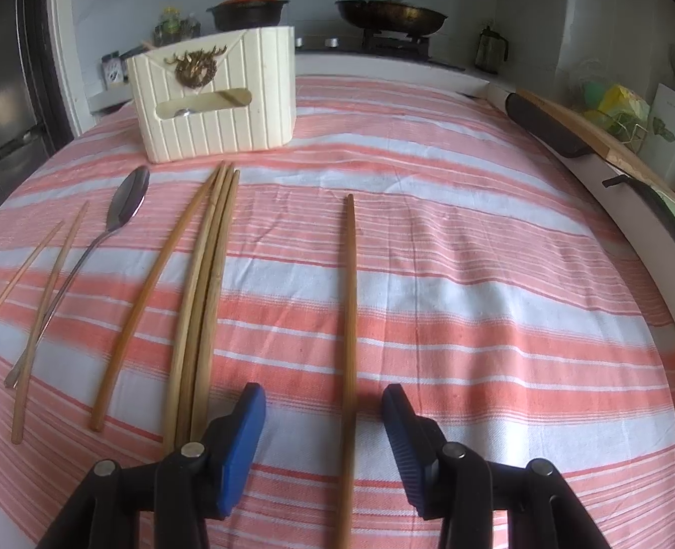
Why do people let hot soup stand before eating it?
They let it cool a little so it doesn't burn their mouth.
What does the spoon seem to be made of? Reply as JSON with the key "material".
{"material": "metal"}
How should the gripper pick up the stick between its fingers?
Close gently around its sides, then lift.
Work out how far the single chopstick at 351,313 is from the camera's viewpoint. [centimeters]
14.8 cm
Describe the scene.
A two-fingered gripper reaches over a striped cloth in a kitchen. Several thin sticks and a spoon lie on the cloth, with a cream-coloured holder behind them. Cookware sits on a stove in the background.
